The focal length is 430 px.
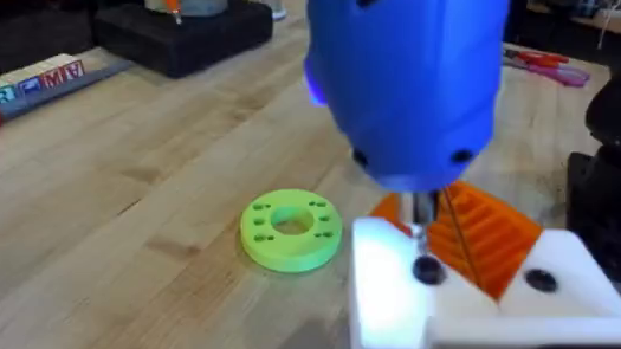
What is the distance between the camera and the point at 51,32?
8.996 ft

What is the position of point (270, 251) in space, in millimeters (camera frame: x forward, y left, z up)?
(351, 32, -62)

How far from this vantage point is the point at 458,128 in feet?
0.304

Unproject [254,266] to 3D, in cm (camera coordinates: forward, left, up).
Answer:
(36.1, 4.6, -7.6)

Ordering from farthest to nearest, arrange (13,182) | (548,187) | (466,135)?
(548,187) > (13,182) > (466,135)

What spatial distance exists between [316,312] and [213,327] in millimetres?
75

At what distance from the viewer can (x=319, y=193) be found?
1.448 feet

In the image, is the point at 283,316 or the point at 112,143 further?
the point at 112,143

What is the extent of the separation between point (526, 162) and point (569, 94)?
25.6 centimetres

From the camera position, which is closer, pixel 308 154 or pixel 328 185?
pixel 328 185

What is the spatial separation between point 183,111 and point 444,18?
0.508 metres

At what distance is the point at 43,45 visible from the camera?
2588 mm

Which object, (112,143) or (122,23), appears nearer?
(112,143)

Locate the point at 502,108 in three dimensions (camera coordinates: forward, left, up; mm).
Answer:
(625, -286, 99)

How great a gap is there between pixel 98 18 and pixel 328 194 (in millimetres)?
453

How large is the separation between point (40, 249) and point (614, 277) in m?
0.488

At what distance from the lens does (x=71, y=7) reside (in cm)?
313.7

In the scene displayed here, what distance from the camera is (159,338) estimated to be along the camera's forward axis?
307 millimetres

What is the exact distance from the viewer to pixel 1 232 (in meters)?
0.376

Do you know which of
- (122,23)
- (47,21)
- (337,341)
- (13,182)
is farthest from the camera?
(47,21)

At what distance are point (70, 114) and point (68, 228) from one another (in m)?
0.203

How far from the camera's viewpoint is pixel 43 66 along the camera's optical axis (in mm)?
562

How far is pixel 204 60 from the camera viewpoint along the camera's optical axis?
64.2 cm
